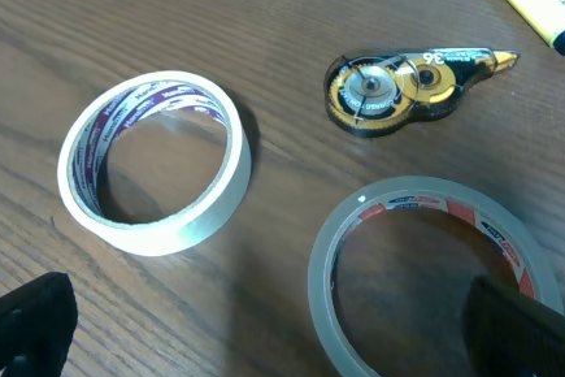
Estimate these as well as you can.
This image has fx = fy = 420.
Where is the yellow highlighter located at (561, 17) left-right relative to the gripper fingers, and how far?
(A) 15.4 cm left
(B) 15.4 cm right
B
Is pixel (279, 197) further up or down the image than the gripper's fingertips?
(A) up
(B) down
A
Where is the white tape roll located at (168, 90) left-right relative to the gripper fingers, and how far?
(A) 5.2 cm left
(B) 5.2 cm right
A
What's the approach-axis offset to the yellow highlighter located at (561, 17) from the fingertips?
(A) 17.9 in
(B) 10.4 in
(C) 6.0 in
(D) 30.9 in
C
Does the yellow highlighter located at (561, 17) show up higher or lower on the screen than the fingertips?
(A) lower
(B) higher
B
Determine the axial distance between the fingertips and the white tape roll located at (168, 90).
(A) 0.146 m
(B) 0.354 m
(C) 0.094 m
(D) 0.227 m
A
